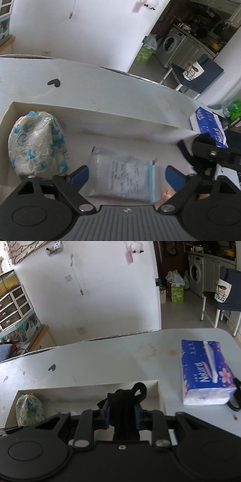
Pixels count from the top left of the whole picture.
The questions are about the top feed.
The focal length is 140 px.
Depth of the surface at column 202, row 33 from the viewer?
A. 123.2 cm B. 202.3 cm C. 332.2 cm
B. 202.3 cm
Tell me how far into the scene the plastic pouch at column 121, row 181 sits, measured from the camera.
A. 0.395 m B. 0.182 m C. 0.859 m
B. 0.182 m
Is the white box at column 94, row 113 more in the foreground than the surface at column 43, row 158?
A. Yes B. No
B. No
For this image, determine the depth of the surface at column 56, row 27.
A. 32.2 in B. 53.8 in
A. 32.2 in
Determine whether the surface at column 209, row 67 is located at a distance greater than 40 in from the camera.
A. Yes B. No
A. Yes
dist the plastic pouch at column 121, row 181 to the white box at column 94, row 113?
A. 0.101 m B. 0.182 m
A. 0.101 m
